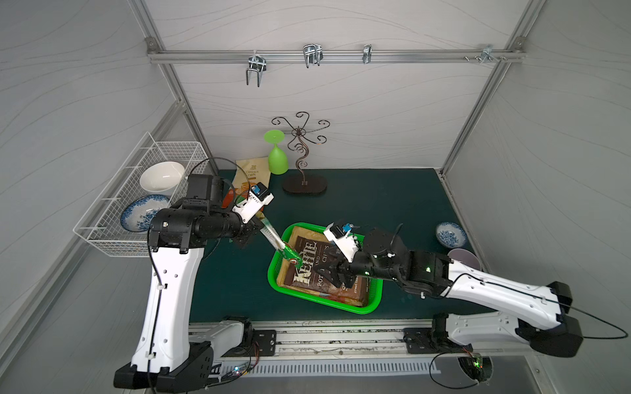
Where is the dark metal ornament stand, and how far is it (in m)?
(303, 184), 1.167 m
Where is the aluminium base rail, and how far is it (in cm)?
(376, 348), 74.2 cm
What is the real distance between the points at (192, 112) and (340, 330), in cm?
100.8
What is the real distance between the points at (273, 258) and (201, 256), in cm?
43.8
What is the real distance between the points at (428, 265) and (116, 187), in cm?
78.9
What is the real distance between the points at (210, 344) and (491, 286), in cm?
54.3
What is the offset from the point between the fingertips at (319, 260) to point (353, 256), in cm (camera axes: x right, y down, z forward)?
8.0, -2.9, -7.2
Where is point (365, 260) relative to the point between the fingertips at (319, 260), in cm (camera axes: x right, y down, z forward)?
10.4, -2.5, -9.1
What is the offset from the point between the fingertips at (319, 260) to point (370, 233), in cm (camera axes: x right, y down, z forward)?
10.6, -9.1, -13.3
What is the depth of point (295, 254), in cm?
62.3
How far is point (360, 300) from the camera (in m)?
0.78
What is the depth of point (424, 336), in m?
0.76
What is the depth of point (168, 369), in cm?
35.1
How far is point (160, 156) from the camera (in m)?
0.79
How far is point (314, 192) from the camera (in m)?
1.14
